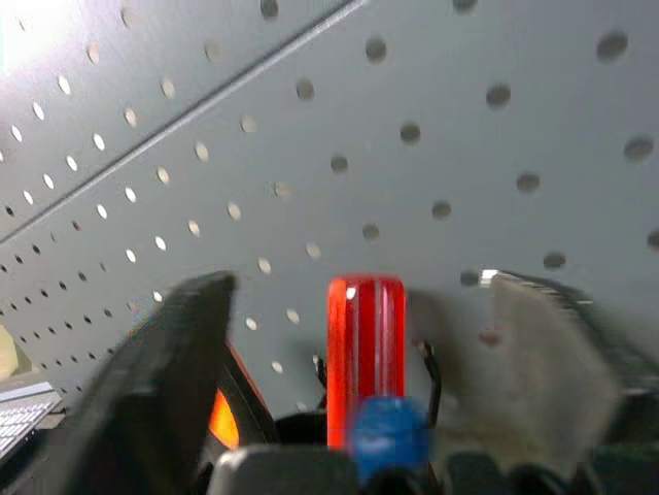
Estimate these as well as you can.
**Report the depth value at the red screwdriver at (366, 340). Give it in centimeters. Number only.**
12.2

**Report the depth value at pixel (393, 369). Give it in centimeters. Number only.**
12.3

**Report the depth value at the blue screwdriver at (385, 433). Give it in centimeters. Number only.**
10.5

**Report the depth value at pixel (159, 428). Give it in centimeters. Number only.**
6.7

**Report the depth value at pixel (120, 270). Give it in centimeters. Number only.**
21.0

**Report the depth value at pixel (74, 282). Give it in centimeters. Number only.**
22.9

